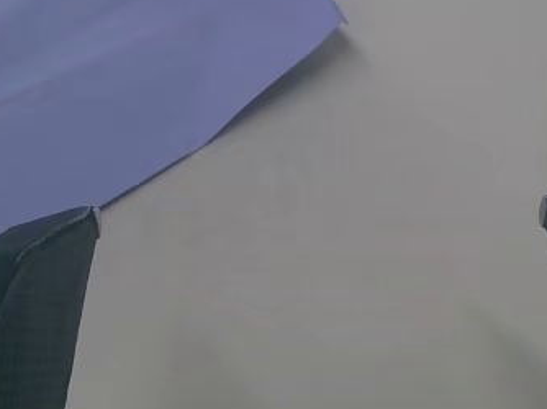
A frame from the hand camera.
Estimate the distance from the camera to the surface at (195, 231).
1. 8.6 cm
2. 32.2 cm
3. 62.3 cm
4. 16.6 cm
4. 16.6 cm
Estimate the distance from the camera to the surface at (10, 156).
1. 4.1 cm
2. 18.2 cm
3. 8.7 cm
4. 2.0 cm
2. 18.2 cm
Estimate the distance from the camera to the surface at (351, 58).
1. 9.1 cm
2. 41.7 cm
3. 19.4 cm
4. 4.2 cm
3. 19.4 cm
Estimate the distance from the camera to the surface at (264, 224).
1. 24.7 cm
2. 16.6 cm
2. 16.6 cm
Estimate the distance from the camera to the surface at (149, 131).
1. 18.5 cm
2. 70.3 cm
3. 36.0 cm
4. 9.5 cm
1. 18.5 cm
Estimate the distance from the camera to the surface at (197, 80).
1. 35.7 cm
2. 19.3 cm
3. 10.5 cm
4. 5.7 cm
2. 19.3 cm
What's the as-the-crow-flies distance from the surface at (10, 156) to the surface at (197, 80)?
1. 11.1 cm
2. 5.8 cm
2. 5.8 cm
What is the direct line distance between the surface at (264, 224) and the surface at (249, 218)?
0.5 cm.
